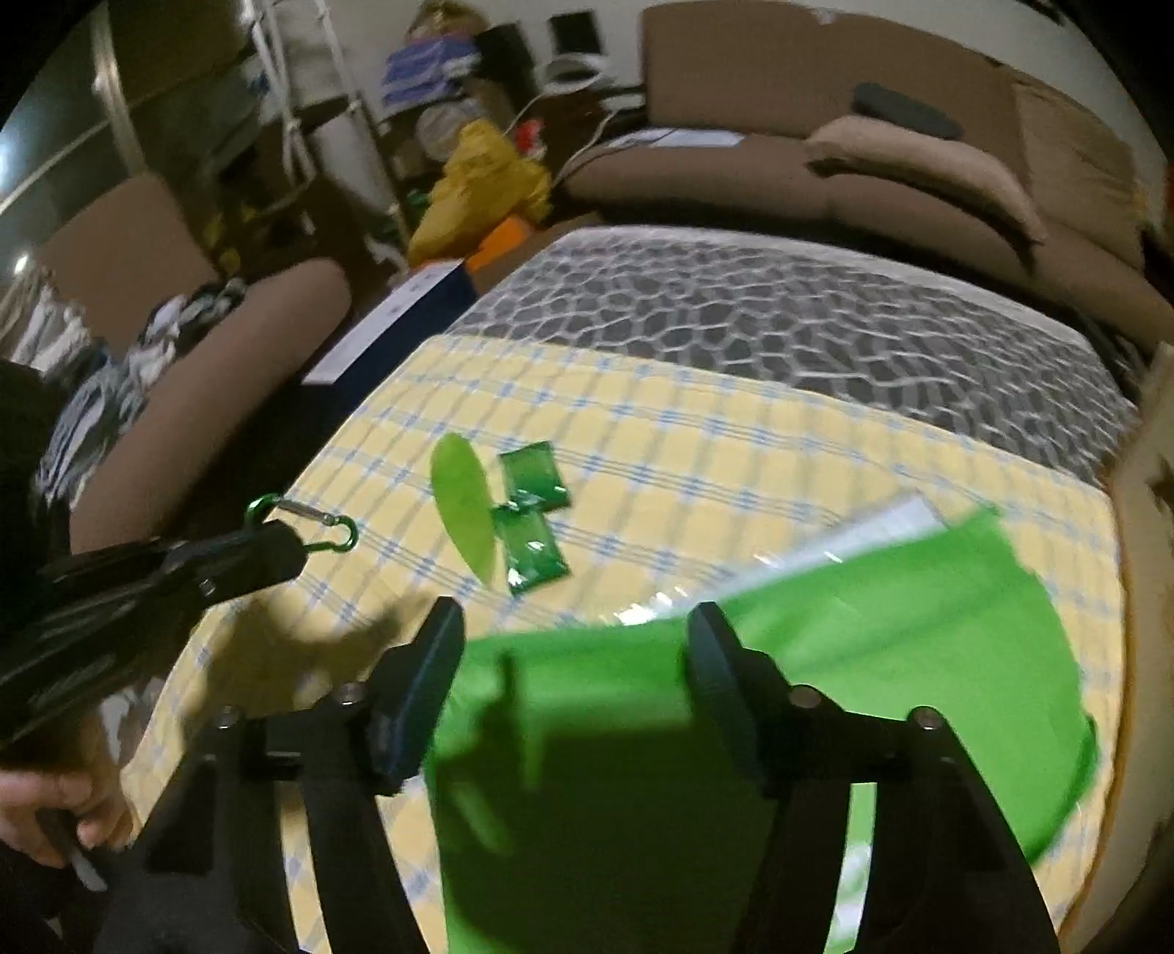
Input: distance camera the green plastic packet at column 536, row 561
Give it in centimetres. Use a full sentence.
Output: Looking through the camera, the green plastic packet at column 536, row 561 is about 22 centimetres away.
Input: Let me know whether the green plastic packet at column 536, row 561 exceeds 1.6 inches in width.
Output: No
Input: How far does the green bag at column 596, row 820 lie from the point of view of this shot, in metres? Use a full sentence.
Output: The green bag at column 596, row 820 is at a depth of 0.12 metres.
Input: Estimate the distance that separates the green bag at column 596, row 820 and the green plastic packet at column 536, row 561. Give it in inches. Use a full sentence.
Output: The green plastic packet at column 536, row 561 lies at a distance from the green bag at column 596, row 820 of about 5 inches.
